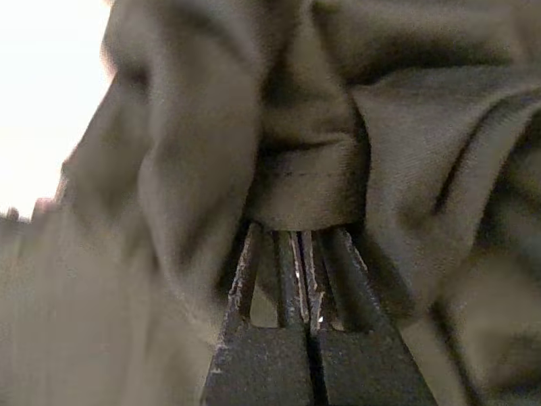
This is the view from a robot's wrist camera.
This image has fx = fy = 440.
From where this photo was taken, how far away is the garment seen at [305, 183]? Give it in m. Digits only.
0.115
What's the length of the vector from the surface at [182, 277] to the garment seen at [305, 183]? Give it in m. Digits only.
0.042
Compute the depth of the surface at [243, 41] in camera coordinates. Give it in m. Digits only.
0.111
Is the surface at [64, 213] nearer the camera than the surface at [209, 161], or is it the reverse?
surface at [209, 161]
How far into the scene is the surface at [477, 213], counting from the camera? Give it in m. Digits only.
0.110
Compute the depth of the surface at [182, 277] in camera coordinates. Give it in m. Digits only.
0.117
How far does the camera sit from the surface at [172, 191]? Give it in m. Digits only.
0.113
